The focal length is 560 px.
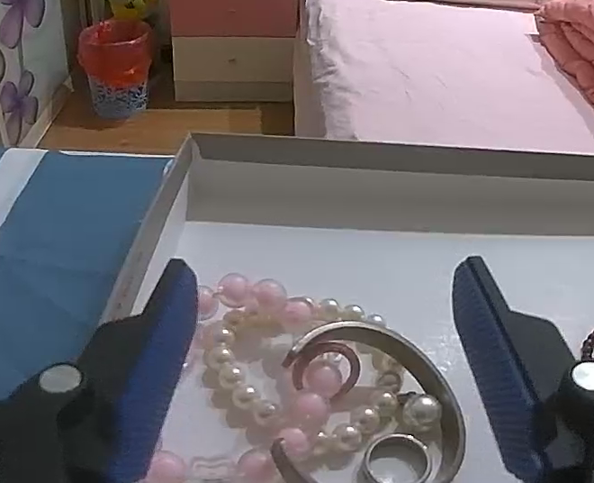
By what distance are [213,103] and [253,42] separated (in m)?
0.273

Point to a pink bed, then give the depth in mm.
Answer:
[464, 80], 1128 mm

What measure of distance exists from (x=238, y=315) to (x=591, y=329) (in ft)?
0.485

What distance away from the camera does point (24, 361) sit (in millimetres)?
195

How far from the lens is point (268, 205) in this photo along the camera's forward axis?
0.268m

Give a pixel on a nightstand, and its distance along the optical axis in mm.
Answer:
[233, 34], 1752 mm

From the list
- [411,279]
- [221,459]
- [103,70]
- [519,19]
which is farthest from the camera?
[103,70]

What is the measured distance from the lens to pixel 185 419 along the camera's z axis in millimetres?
180

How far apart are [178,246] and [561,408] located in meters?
0.201

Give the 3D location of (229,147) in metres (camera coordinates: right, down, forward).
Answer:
(-0.033, -0.045, 0.265)

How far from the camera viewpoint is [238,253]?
248mm

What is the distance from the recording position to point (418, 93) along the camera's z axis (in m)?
1.081

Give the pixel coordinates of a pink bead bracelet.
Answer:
(257, 296)

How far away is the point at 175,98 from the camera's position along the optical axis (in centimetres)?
193.2

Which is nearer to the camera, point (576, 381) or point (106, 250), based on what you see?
point (576, 381)

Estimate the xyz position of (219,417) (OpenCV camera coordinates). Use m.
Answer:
(-0.026, 0.060, 0.180)

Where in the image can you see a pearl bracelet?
(238, 380)

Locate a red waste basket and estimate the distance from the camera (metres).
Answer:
(113, 70), 1.698 metres

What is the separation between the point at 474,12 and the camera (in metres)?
1.479

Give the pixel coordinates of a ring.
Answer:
(399, 461)

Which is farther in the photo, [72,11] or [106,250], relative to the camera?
[72,11]

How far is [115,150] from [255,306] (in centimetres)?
159.5

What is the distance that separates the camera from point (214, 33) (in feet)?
5.745
